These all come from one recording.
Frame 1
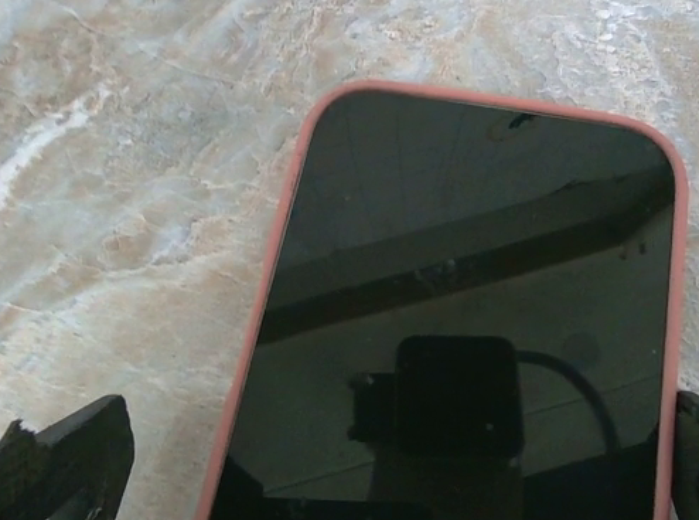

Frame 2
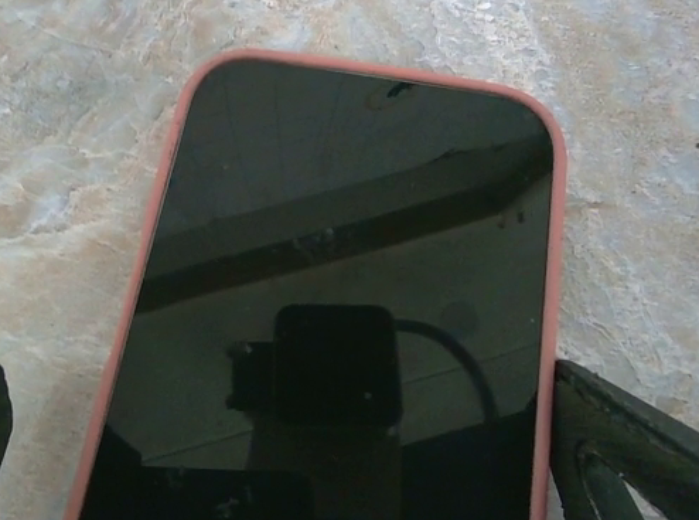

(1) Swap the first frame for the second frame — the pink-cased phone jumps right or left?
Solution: Left
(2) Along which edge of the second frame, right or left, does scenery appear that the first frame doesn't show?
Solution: Right
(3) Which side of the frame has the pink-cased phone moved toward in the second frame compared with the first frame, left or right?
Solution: Left
